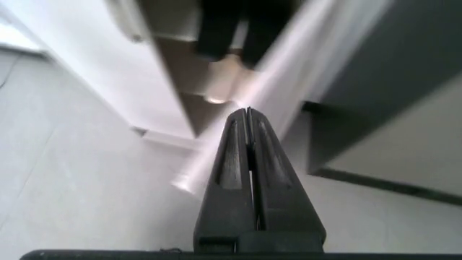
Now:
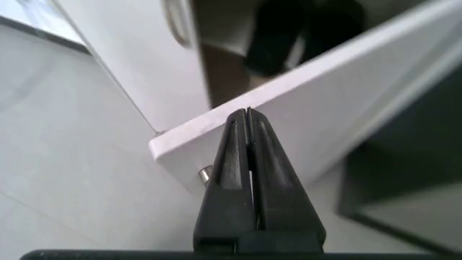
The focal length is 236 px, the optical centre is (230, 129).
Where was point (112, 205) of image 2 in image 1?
[102, 203]
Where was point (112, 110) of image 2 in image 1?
[86, 114]
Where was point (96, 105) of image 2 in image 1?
[69, 112]
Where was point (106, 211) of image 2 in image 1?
[98, 210]
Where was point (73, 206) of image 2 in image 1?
[64, 211]
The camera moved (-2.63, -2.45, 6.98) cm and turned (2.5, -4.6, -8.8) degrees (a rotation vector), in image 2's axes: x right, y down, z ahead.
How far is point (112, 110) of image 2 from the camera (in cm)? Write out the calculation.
In image 1: (86, 114)
Lens distortion: small
Corrected for the turn = (86, 114) rotated by (-2.5, 4.6, 8.8) degrees = (114, 105)
Disparity in y = 105 - 110 = -5 px, too small to triangulate
Depth ≈ 98.8 cm
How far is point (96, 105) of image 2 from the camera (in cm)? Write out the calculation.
In image 1: (69, 112)
Lens distortion: small
Corrected for the turn = (69, 112) rotated by (-2.5, 4.6, 8.8) degrees = (99, 101)
Disparity in y = 101 - 105 = -4 px, too small to triangulate
Depth ≈ 99.9 cm
